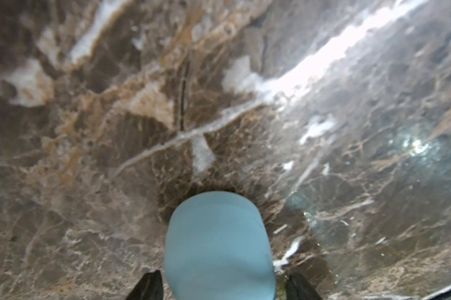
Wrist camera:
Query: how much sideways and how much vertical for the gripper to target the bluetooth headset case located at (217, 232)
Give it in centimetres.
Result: 0.2 centimetres left, 3.0 centimetres up
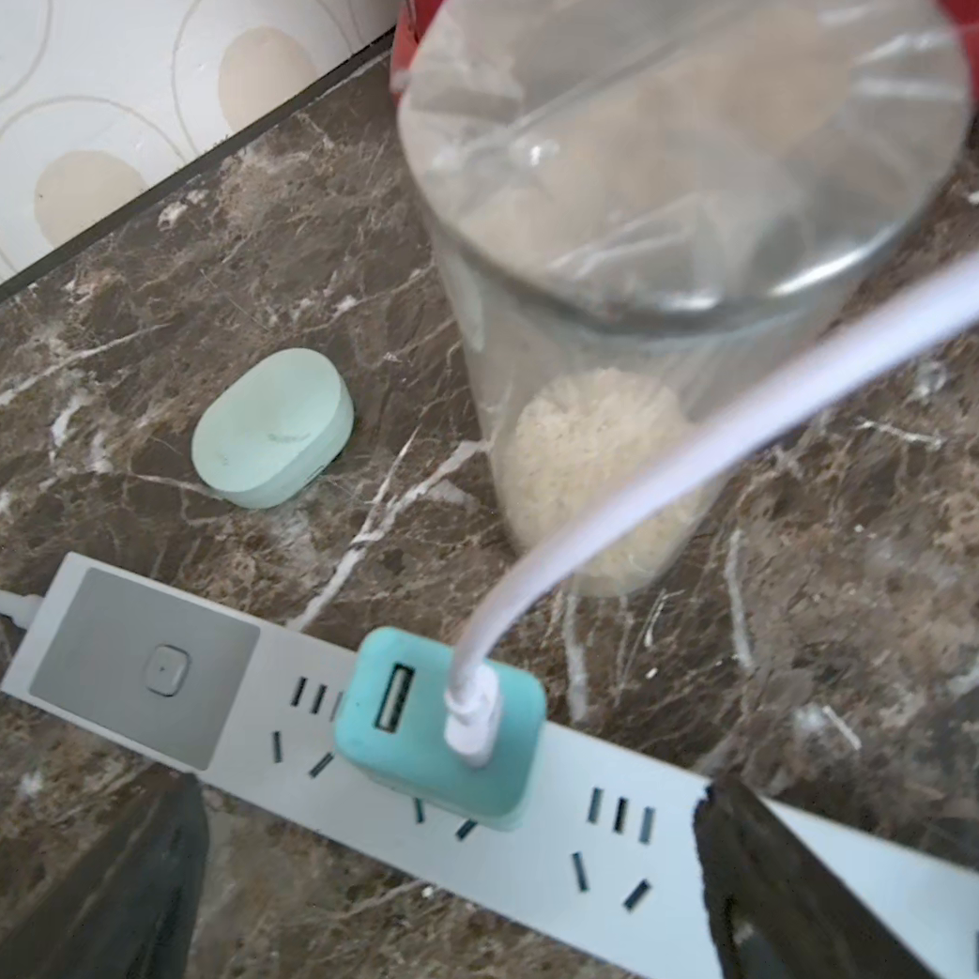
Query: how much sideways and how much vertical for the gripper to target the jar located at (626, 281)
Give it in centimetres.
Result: 1.9 centimetres right, 7.2 centimetres up
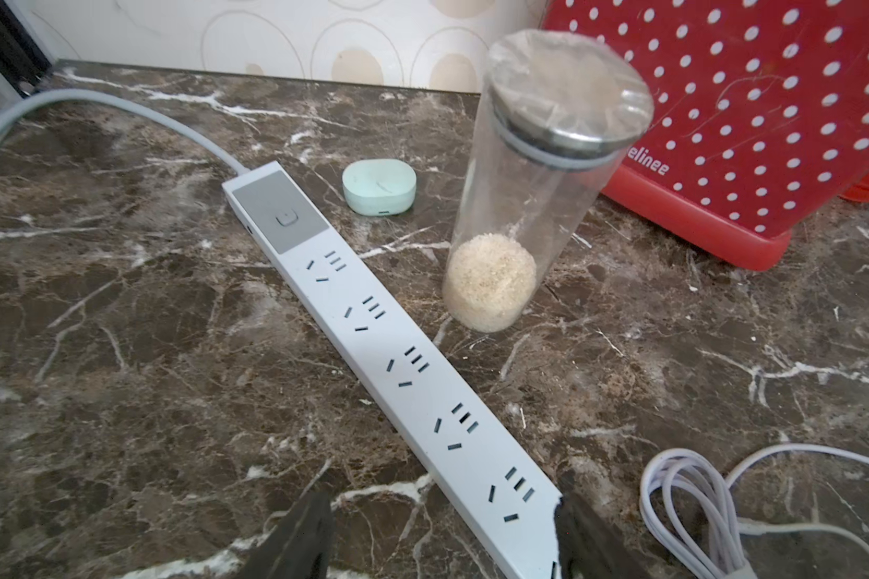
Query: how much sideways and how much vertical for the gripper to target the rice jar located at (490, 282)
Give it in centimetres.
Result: 3.0 centimetres right, 0.7 centimetres up
